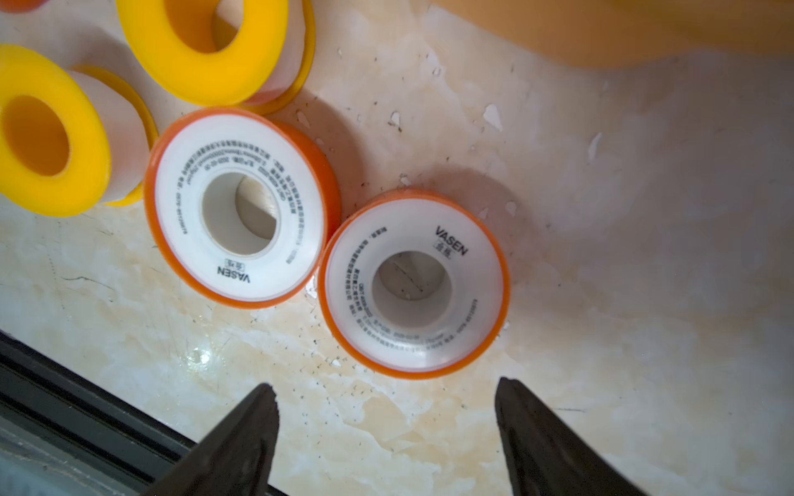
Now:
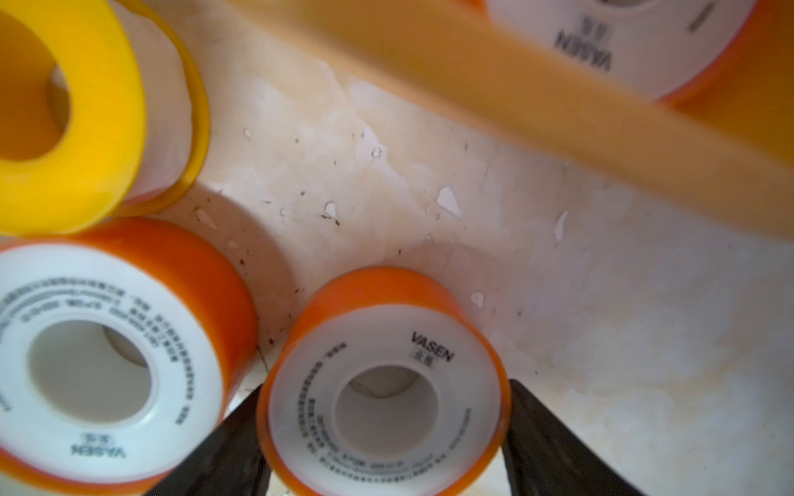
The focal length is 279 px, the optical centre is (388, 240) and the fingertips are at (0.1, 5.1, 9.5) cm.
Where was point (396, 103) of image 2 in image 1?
[457, 28]
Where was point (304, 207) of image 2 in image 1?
[375, 114]
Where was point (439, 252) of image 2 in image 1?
[480, 162]
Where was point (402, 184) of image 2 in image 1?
[455, 100]
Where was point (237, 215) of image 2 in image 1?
[326, 118]
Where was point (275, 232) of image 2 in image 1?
[352, 133]
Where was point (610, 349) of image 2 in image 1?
[634, 272]
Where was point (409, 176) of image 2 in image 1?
[461, 93]
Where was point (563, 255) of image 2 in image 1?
[594, 174]
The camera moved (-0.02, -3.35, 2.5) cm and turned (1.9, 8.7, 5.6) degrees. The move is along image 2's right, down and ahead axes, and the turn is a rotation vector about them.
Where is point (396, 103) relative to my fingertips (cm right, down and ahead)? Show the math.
In image 1: (457, 28)
Lens distortion: small, but non-square pixels can throw off triangulation
Depth ≈ 8.5 cm
Right of the camera ≈ 0.2 cm
Down from the camera ≈ -3.9 cm
From the fingertips = (right, down, depth) - fingertips = (0.2, -3.9, 8.5) - (0.1, 5.1, 9.5) = (0.1, -9.0, -1.0) cm
Between the fingers? no
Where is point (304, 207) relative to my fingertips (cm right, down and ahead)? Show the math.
In image 1: (375, 114)
Lens distortion: small, but non-square pixels can throw off triangulation
Depth ≈ 9.1 cm
Right of the camera = (x - centre x) · depth / focal length = (304 - 388) · 9.1 / 279 = -2.7 cm
Down from the camera = (y - centre y) · depth / focal length = (207 - 240) · 9.1 / 279 = -1.1 cm
From the fingertips = (right, down, depth) - fingertips = (-2.7, -1.1, 9.1) - (0.1, 5.1, 9.5) = (-2.8, -6.2, -0.4) cm
Between the fingers? no
